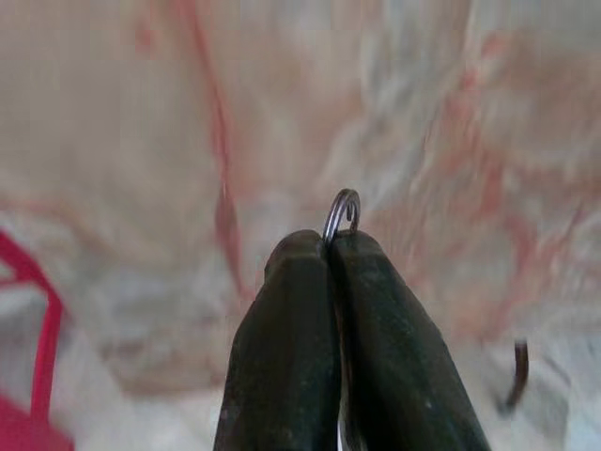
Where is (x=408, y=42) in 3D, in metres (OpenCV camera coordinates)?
(0.061, -0.098, 0.206)

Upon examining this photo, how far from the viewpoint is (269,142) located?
0.774 ft

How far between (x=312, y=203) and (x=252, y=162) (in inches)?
2.37

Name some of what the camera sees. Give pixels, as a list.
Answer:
- key ring (339, 211)

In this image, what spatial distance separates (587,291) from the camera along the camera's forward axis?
0.527 m

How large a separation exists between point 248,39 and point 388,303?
168 millimetres

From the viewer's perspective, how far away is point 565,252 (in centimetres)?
42.9

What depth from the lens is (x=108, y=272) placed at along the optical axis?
0.293 metres

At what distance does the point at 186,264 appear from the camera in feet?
0.997

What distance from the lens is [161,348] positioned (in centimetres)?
39.3

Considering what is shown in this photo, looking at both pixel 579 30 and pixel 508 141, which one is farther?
pixel 508 141

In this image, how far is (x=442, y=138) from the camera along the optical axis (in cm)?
26.2

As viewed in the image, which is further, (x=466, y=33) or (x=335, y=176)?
(x=335, y=176)

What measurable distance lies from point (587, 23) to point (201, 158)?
0.798 ft

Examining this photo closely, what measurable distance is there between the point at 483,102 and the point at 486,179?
79mm

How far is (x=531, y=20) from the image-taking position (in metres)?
0.212

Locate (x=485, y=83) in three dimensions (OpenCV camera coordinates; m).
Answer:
(0.118, -0.086, 0.236)

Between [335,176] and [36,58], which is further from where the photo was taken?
[335,176]
